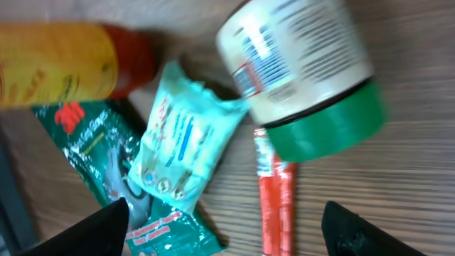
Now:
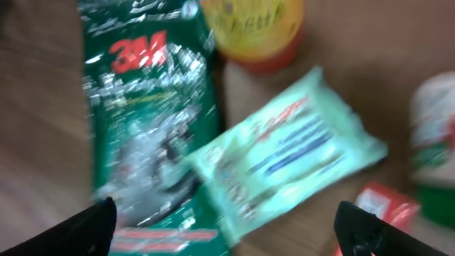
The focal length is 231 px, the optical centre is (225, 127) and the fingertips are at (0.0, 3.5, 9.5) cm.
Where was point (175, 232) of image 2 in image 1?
[159, 222]
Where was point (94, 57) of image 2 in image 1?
[53, 131]
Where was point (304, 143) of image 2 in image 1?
[184, 131]
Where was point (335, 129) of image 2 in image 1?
[193, 112]
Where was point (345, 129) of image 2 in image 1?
[204, 105]
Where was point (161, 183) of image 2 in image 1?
[134, 193]
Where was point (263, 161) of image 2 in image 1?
[172, 155]
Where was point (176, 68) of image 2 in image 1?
[94, 114]
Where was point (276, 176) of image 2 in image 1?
[185, 161]
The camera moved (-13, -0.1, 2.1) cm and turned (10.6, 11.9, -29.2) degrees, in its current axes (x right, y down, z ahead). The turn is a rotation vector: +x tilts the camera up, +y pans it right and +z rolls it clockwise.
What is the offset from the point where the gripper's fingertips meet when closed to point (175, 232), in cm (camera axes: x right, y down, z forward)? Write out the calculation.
Match in image 1: (159, 222)
Lens distortion: small
Without the rotation = (159, 222) rotated by (-10.6, -11.9, 29.2) degrees = (36, 220)
Disparity in x = 36 − 175 = -139 px
Pixels from centre = 36 − 225 = -189 px
Depth = (focal length × move right − pixels from centre × move ahead) / disparity = (231 × (-13) − (-189) × 2.1) / (-139) = (-3003 − (-396.9)) / (-139) = -2606.1 / (-139) = 18.7 cm
Right of the camera = (x − centre x) × depth / focal length = (175 − 225) × 18.7 / 231 = -4.0 cm
Down from the camera = (y − centre y) × depth / focal length = (232 − 127) × 18.7 / 231 = 8.5 cm
From the fingertips = (right, down, depth) − fingertips = (-4.0, 8.5, 18.7) − (0.0, 3.5, 9.5) = (-4.0, 5.0, 9.2) cm
Between the fingers? no
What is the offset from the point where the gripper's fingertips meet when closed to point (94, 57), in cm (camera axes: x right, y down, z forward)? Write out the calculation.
Match in image 1: (53, 131)
Lens distortion: small
Without the rotation = (53, 131) rotated by (-10.6, -11.9, 29.2) degrees = (-17, 63)
Disparity in x = -17 − 94 = -111 px
Pixels from centre = -17 − 225 = -242 px
Depth = (focal length × move right − pixels from centre × move ahead) / disparity = (231 × (-13) − (-242) × 2.1) / (-111) = (-3003 − (-508.2)) / (-111) = -2494.8 / (-111) = 22.5 cm
Right of the camera = (x − centre x) × depth / focal length = (94 − 225) × 22.5 / 231 = -12.8 cm
Down from the camera = (y − centre y) × depth / focal length = (57 − 127) × 22.5 / 231 = -6.8 cm
From the fingertips = (right, down, depth) − fingertips = (-12.8, -6.8, 22.5) − (0.0, 3.5, 9.5) = (-12.8, -10.3, 13.0) cm
Between the fingers? no
